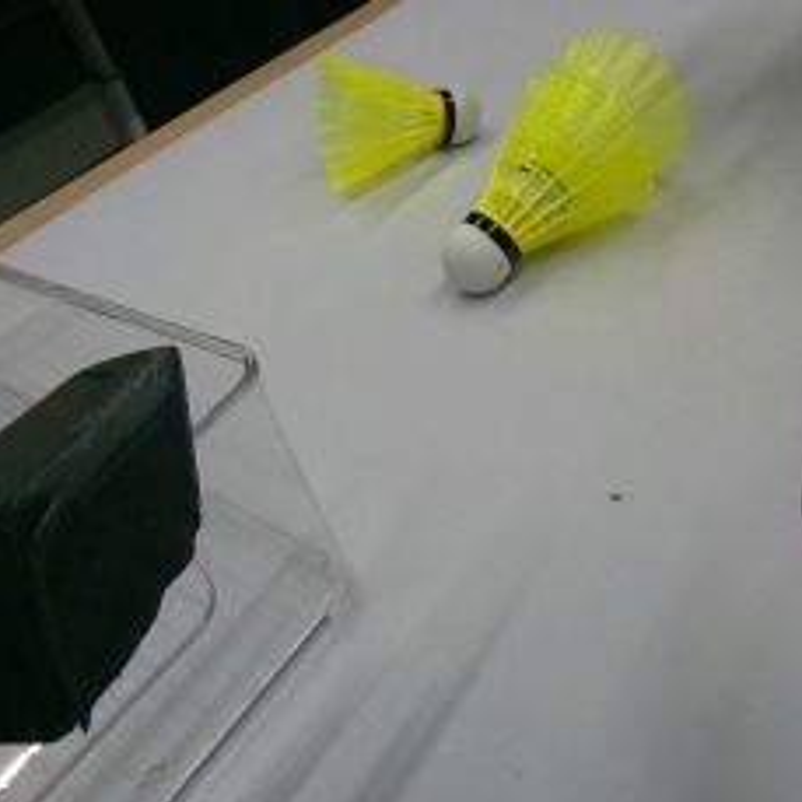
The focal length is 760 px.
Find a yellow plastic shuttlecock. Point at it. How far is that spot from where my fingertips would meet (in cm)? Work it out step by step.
Where the fingertips would meet: pixel (519, 434), depth: about 11.2 cm
Yellow plastic shuttlecock: pixel (386, 117), depth: about 36.0 cm
Ahead = object depth - fingertip depth = 36.0 - 11.2 = 24.8 cm
Right of the fingertips: about -4.1 cm
Down from the fingertips: about -14.6 cm
Distance = sqrt(ahead^2 + right^2 + down^2) = sqrt(24.8^2 + (-4.1)^2 + (-14.6)^2) = 29.1 cm
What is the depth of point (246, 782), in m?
0.171
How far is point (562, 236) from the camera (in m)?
0.293
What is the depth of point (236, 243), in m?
0.372
